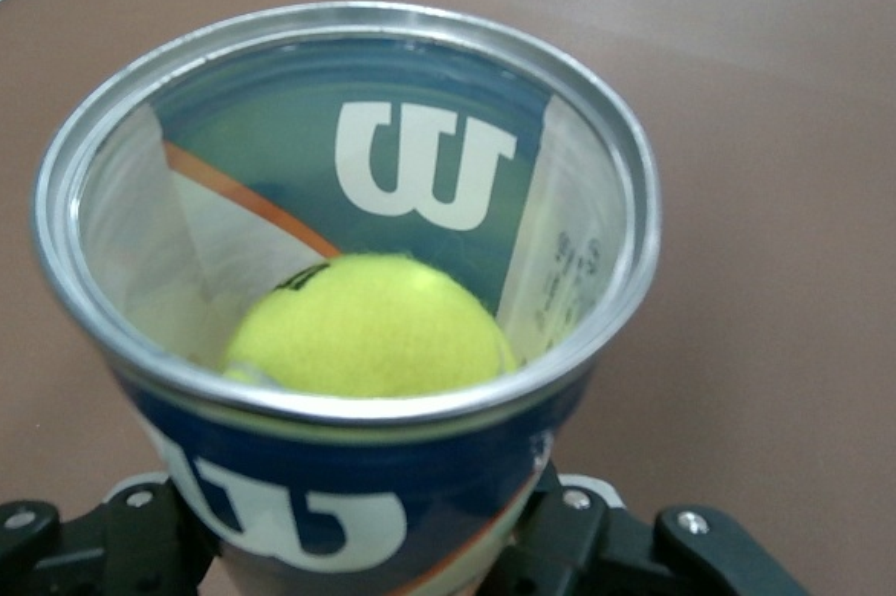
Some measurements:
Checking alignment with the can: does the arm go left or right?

Left

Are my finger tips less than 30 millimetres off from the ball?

No

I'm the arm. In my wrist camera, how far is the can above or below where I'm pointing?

Up: 86 millimetres

